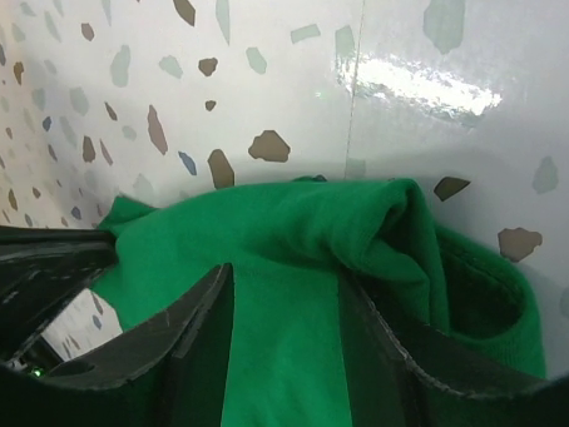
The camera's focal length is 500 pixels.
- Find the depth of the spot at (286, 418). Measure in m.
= 0.181
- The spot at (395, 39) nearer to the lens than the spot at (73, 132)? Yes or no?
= Yes.
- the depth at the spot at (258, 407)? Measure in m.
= 0.188
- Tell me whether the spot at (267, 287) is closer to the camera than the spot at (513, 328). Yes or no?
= No.
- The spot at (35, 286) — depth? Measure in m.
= 0.233
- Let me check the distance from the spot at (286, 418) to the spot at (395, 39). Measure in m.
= 0.136
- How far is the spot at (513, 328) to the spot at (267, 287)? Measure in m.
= 0.076
